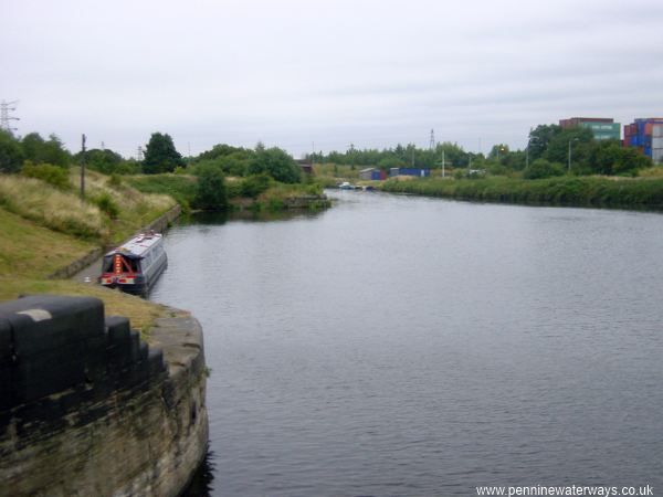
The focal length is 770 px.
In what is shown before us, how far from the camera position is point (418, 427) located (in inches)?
583

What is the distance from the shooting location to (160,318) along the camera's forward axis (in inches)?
600

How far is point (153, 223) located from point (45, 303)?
135 feet

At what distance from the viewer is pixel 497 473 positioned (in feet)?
42.5

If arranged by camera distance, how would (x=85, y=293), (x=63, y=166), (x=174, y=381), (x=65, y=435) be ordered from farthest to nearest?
(x=63, y=166), (x=85, y=293), (x=174, y=381), (x=65, y=435)

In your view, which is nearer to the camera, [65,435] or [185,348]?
[65,435]

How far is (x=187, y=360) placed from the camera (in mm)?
12031

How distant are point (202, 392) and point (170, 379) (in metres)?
1.83

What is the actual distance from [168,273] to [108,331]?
2419 centimetres

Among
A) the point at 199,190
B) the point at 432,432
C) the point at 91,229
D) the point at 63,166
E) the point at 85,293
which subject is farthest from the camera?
the point at 199,190

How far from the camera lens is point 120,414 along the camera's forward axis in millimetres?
9773

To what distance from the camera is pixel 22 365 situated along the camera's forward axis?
324 inches

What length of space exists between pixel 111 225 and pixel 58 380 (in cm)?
3400

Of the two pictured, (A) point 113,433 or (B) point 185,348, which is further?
(B) point 185,348

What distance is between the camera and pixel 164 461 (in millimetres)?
10852

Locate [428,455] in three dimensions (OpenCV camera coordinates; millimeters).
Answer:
(1707, 3658, 13609)

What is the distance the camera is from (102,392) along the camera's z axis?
9414mm

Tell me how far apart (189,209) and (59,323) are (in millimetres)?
68078

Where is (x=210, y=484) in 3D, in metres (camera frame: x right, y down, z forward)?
(-1.94, 3.78, 12.35)

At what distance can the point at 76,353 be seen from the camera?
898 centimetres

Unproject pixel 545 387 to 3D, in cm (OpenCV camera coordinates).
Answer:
(476, 308, 1714)

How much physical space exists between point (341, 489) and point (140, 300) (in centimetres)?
746

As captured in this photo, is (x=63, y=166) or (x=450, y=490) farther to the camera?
(x=63, y=166)
